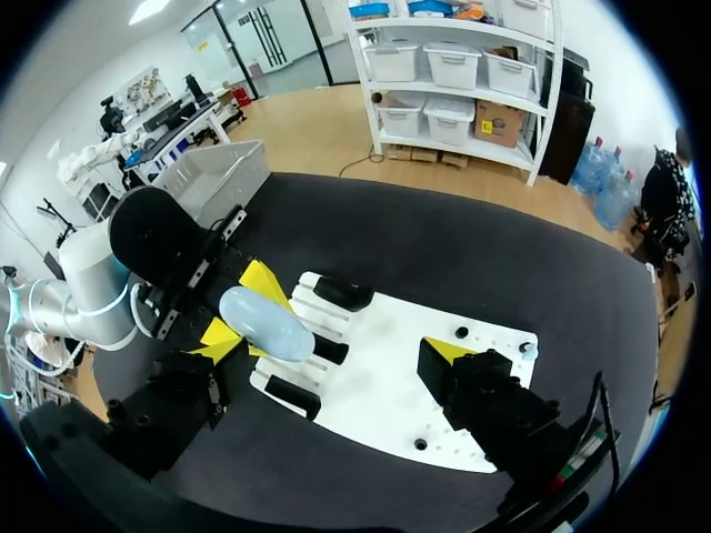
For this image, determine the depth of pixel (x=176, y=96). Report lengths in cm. ~250.5 centimeters
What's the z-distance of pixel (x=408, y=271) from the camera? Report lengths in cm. ~27.2 centimeters
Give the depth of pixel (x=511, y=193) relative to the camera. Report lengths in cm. ~116.2 centimeters
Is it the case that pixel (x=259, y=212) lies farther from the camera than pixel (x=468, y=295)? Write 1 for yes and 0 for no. 1
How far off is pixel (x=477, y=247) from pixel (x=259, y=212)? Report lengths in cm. ~34.7 centimeters
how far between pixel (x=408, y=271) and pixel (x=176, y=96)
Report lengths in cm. ~460.8 centimeters
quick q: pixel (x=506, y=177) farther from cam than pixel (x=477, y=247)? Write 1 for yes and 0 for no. 1
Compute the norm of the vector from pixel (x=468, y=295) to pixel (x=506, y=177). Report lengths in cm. ~151.6 centimeters
